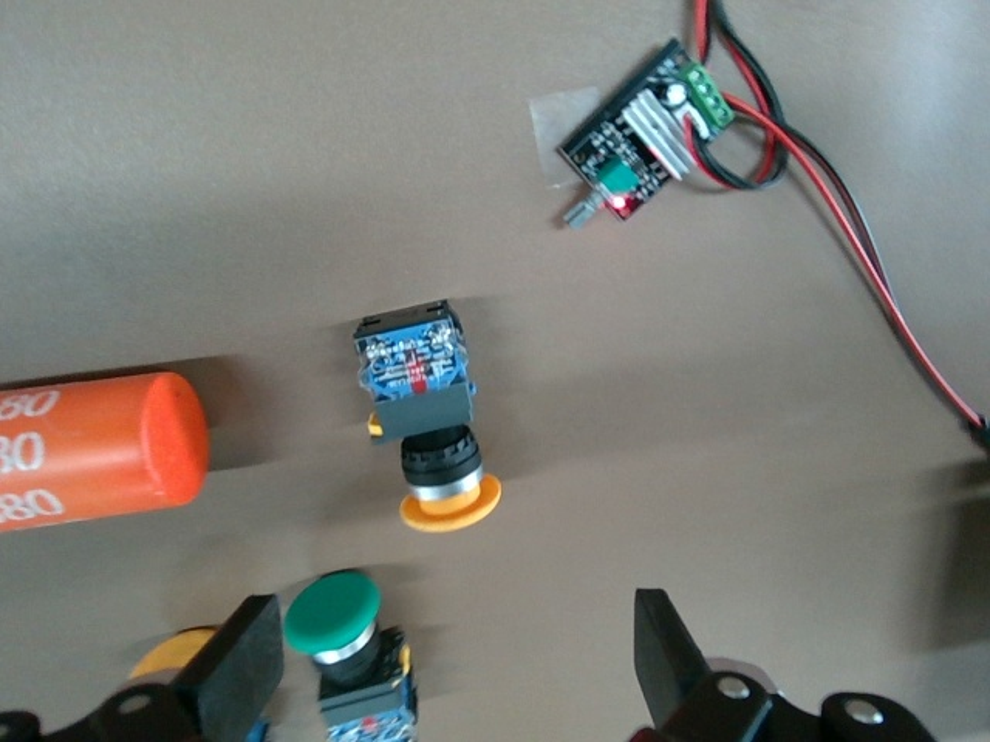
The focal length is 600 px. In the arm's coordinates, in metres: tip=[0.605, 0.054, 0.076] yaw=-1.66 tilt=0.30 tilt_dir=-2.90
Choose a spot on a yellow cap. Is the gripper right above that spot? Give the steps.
Yellow cap: pixel (435, 517)
Going straight down, the gripper lands at: (455, 495)
Gap right in the image ≈ -0.008 m
Gap up in the image ≈ -0.010 m
Image right, in the arm's axes = (cos(yaw), sin(yaw)) = (cos(-1.66), sin(-1.66)) = (-0.089, -0.996)
Image up, in the arm's axes = (-sin(yaw), cos(yaw)) = (0.996, -0.089)
Move = gap right × image right + gap up × image up = -0.008 × (-0.089, -0.996) + (-0.010) × (0.996, -0.089) = (-0.009, 0.009) m
Goal = tip + move = (0.605, 0.054) + (-0.009, 0.009) = (0.596, 0.063) m
Distance to move = √((-0.009)² + 0.009²) = 0.013 m
Lined up (within 0.02 m)? 0.013 < 0.02, so yes
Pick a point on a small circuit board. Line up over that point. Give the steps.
Small circuit board: pixel (627, 150)
Going straight down, the gripper lands at: (455, 495)
Gap right in the image ≈ 0.064 m
Gap up in the image ≈ 0.114 m
Image right, in the arm's axes = (cos(yaw), sin(yaw)) = (cos(-1.66), sin(-1.66)) = (-0.089, -0.996)
Image up, in the arm's axes = (-sin(yaw), cos(yaw)) = (0.996, -0.089)
Move = gap right × image right + gap up × image up = 0.064 × (-0.089, -0.996) + 0.114 × (0.996, -0.089) = (0.108, -0.074) m
Goal = tip + move = (0.605, 0.054) + (0.108, -0.074) = (0.713, -0.020) m
Distance to move = √(0.108² + (-0.074)²) = 0.131 m
Lined up before the move (within 0.02 m)? 0.131 ≥ 0.02, so no
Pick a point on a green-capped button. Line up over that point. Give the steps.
Green-capped button: pixel (334, 609)
Going straight down, the gripper lands at: (455, 495)
Gap right in the image ≈ -0.051 m
Gap up in the image ≈ -0.056 m
Image right, in the arm's axes = (cos(yaw), sin(yaw)) = (cos(-1.66), sin(-1.66)) = (-0.089, -0.996)
Image up, in the arm's axes = (-sin(yaw), cos(yaw)) = (0.996, -0.089)
Move = gap right × image right + gap up × image up = -0.051 × (-0.089, -0.996) + (-0.056) × (0.996, -0.089) = (-0.051, 0.056) m
Goal = tip + move = (0.605, 0.054) + (-0.051, 0.056) = (0.554, 0.110) m
Distance to move = √((-0.051)² + 0.056²) = 0.076 m
Lined up before the move (within 0.02 m)? 0.076 ≥ 0.02, so no
